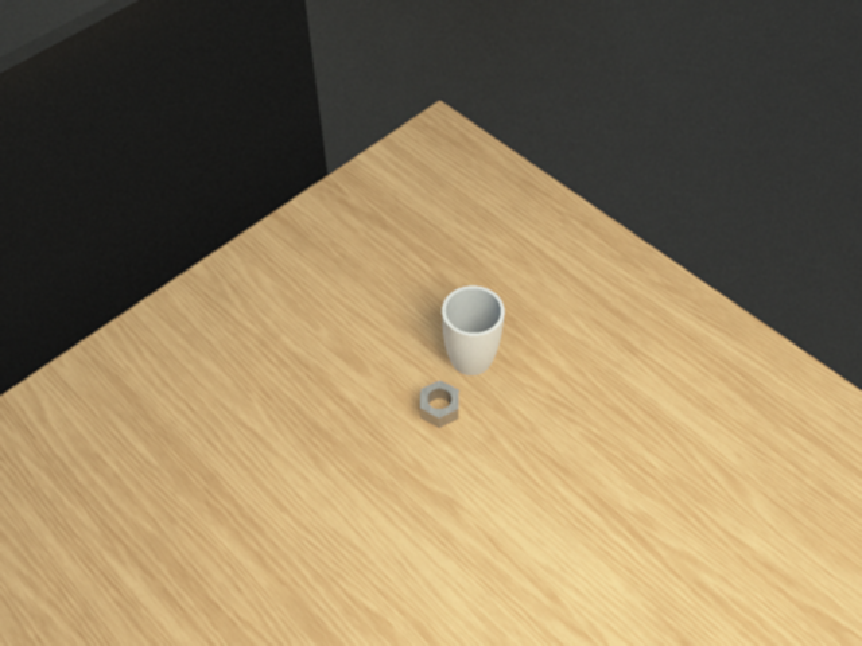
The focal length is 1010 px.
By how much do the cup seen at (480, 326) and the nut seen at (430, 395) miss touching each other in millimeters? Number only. 20
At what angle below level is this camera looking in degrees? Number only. 54
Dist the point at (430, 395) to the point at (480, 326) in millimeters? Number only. 77
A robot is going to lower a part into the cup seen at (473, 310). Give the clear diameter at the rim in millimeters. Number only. 46
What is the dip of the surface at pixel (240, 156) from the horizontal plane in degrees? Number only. 90
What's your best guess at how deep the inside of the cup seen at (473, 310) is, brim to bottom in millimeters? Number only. 69
